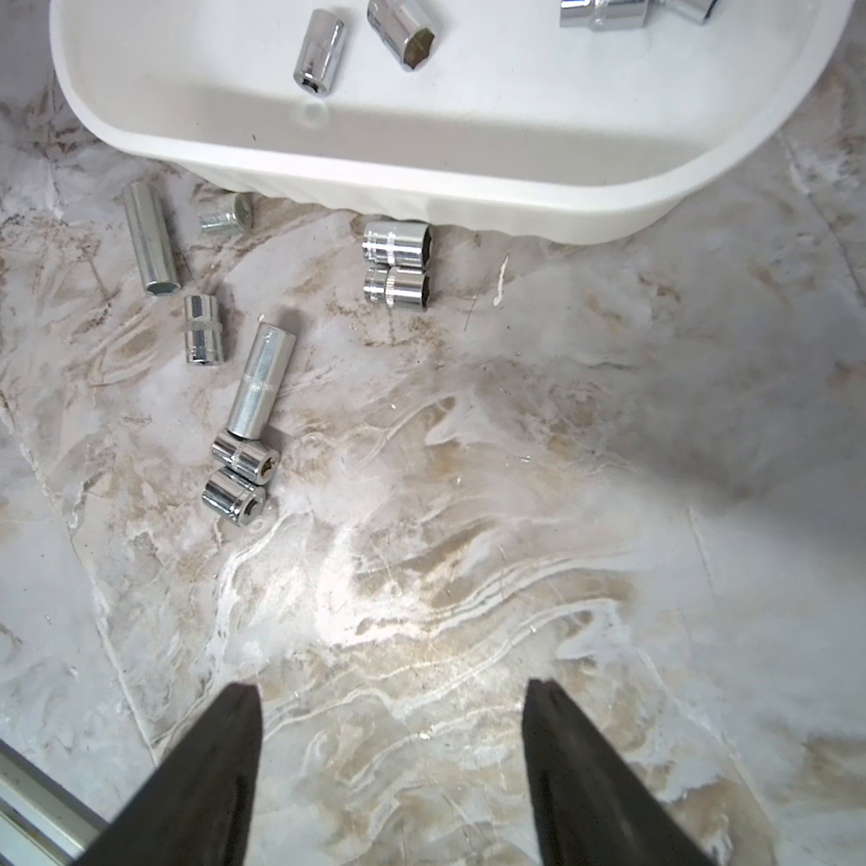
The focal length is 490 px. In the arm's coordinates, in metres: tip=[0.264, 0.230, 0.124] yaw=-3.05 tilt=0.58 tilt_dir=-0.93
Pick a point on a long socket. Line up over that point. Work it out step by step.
Long socket: pixel (263, 381)
Going straight down, the gripper lands at: (484, 569)
Gap right in the image ≈ -0.094 m
Gap up in the image ≈ 0.073 m
Image right, in the arm's axes = (cos(yaw), sin(yaw)) = (cos(-3.05), sin(-3.05)) = (-0.996, -0.091)
Image up, in the arm's axes = (-sin(yaw), cos(yaw)) = (0.091, -0.996)
Move = gap right × image right + gap up × image up = -0.094 × (-0.996, -0.091) + 0.073 × (0.091, -0.996) = (0.100, -0.064) m
Target = tip + move = (0.264, 0.230) + (0.100, -0.064) = (0.364, 0.166) m
Length of the move = √(0.100² + (-0.064)²) = 0.119 m
Lined up before moving (within 0.02 m)? 0.119 ≥ 0.02, so no
